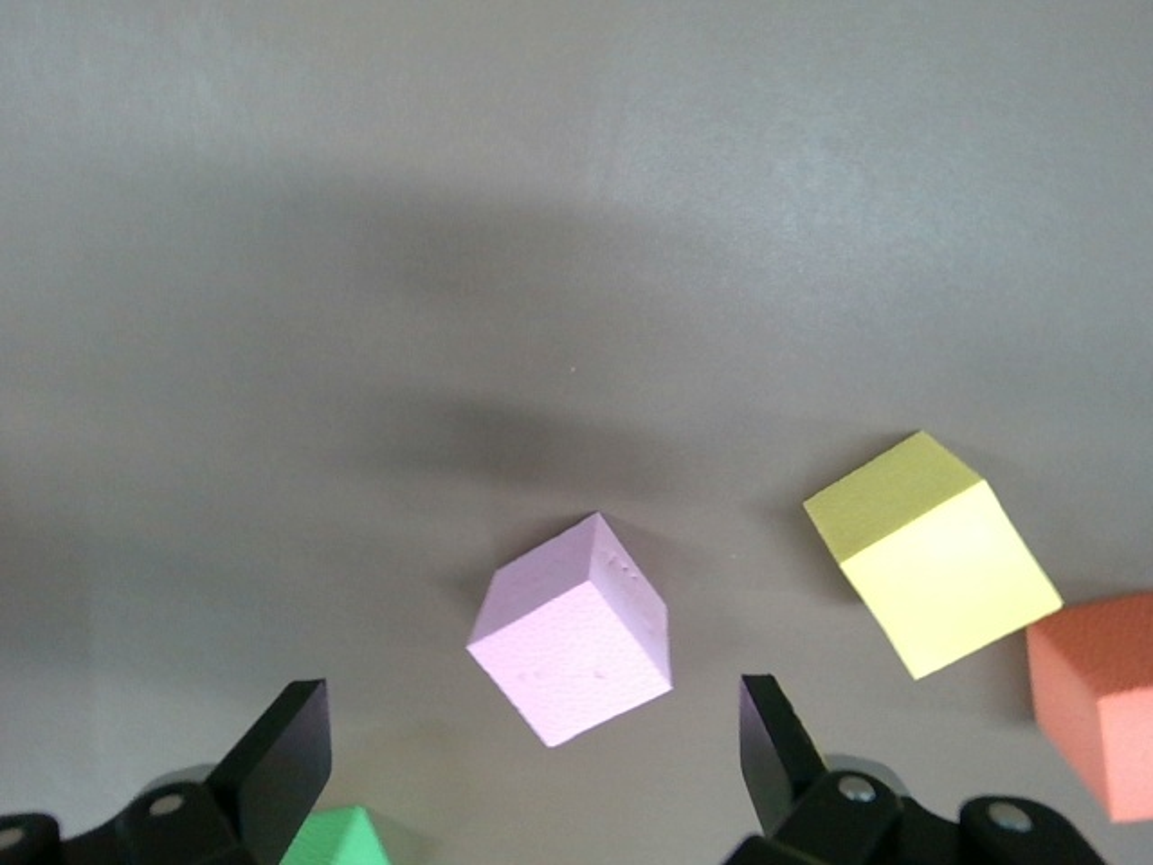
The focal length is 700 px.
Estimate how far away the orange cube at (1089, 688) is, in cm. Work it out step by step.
Actual span ~ 7.7 cm
Opposite edges: (1089, 602), (1089, 786)
Span in the image = 786 - 602 = 184 px
Distance = focal length * actual span / span in the image = 700 * 7.7 / 184 = 29.3 cm
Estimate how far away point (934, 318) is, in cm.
28.5
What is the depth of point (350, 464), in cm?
32.6
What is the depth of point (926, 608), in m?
0.26
